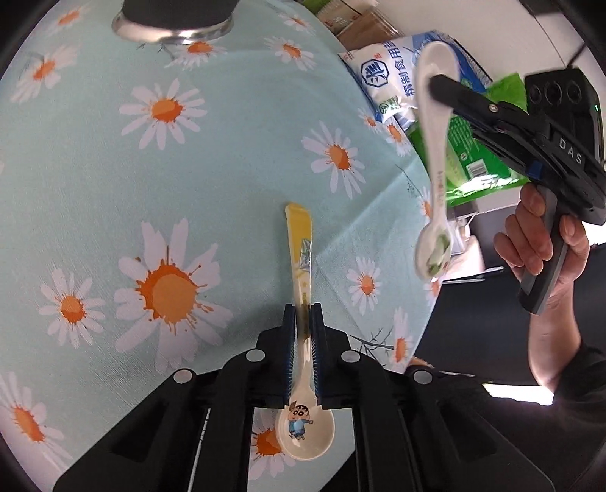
nearer the camera? the spot at pixel 503,251 or the spot at pixel 258,181
the spot at pixel 258,181
nearer the camera? the spot at pixel 182,218 or the spot at pixel 336,210
the spot at pixel 182,218
nearer the camera? the spot at pixel 148,250 or the spot at pixel 375,353
the spot at pixel 148,250
